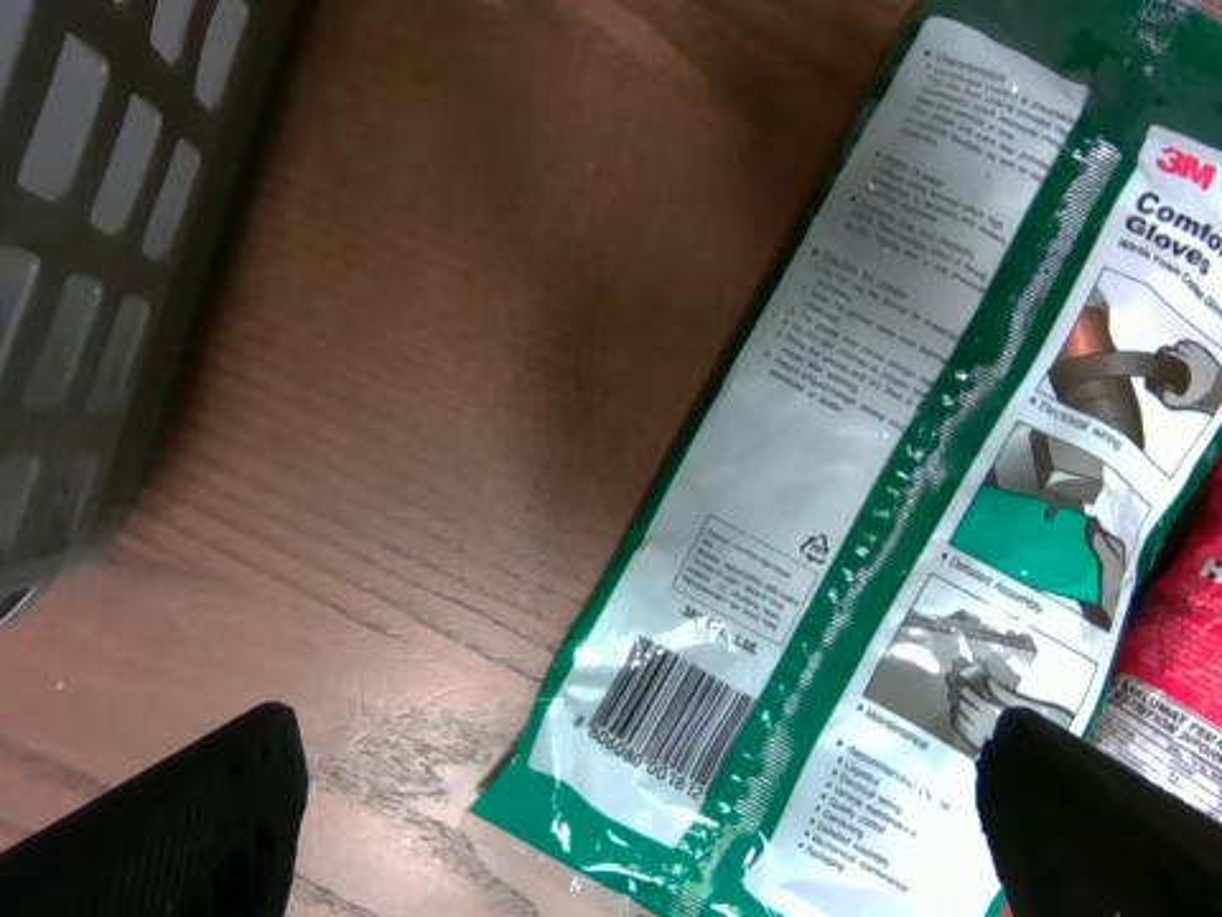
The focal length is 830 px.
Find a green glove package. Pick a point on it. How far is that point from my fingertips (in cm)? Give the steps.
Where the fingertips would meet: pixel (627, 753), depth ≈ 9.5 cm
Green glove package: pixel (1103, 179), depth ≈ 22.7 cm
Forward = object depth - fingertip depth = 22.7 - 9.5 = 13.2 cm
Right of the fingertips ≈ 13.0 cm
Down from the fingertips ≈ -11.2 cm
Straight-line distance = sqrt(forward^2 + right^2 + down^2) = sqrt(13.2^2 + 13.0^2 + (-11.2)^2) = 21.6 cm
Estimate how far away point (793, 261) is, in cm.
23.4
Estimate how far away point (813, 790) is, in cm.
22.3
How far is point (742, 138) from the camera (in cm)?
24.3
